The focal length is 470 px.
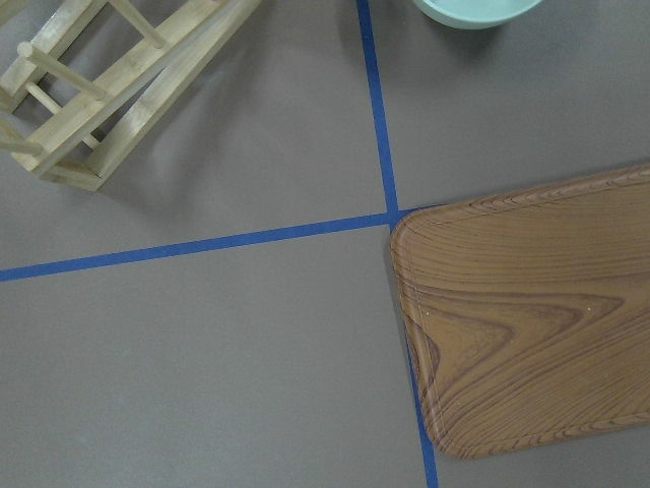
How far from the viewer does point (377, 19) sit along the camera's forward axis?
397 millimetres

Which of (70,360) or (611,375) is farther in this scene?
(70,360)

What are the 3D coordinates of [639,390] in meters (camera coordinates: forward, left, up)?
(0.381, -0.255, -0.117)

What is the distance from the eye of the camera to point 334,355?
401 millimetres

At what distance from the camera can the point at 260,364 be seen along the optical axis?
1.322 ft

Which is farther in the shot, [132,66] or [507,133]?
[507,133]

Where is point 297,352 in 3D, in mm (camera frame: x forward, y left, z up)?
(402, 24, -90)

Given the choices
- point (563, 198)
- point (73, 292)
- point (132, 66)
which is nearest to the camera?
point (132, 66)

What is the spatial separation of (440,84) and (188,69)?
208 mm

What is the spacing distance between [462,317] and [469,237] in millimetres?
65

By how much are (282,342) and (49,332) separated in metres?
0.202

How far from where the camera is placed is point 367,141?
0.398m

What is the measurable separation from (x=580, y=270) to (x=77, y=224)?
41.9 cm

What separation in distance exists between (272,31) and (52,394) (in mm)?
365

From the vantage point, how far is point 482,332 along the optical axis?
1.258 feet

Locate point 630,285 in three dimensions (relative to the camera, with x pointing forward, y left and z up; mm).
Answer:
(380, -246, -31)

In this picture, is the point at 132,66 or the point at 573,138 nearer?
the point at 132,66

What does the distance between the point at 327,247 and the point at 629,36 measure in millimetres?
308

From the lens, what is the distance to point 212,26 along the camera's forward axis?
0.384 metres

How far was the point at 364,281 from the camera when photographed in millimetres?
399

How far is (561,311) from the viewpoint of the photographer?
381mm

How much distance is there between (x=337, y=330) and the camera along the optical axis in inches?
15.78

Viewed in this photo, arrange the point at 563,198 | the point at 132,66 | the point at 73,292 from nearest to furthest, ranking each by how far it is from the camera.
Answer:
the point at 132,66, the point at 563,198, the point at 73,292
